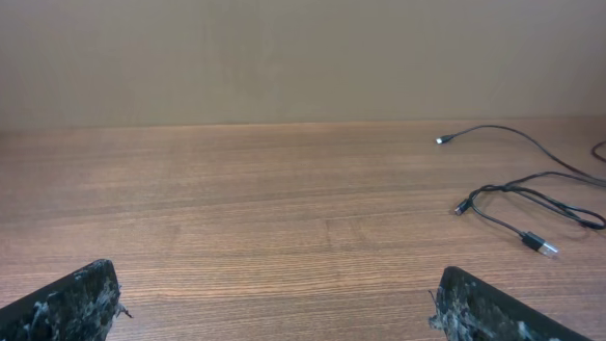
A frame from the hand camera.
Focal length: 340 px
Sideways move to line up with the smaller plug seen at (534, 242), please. right 25.9cm
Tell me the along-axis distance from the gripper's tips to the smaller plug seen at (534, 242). about 20.1cm
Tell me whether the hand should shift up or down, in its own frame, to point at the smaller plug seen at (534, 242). down
